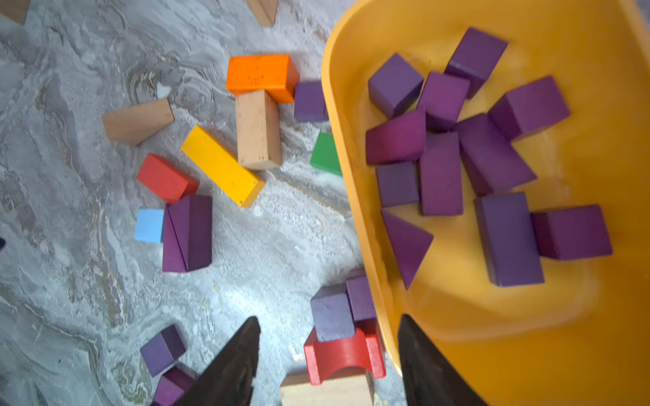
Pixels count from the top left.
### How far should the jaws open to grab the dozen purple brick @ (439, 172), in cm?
2.9 cm

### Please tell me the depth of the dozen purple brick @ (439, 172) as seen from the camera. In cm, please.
17.2 cm

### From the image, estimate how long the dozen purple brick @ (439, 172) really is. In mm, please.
58 mm

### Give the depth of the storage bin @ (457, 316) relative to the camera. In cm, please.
17.6 cm

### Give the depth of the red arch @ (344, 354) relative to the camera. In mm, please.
179 mm

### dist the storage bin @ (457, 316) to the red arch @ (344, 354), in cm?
9.2 cm

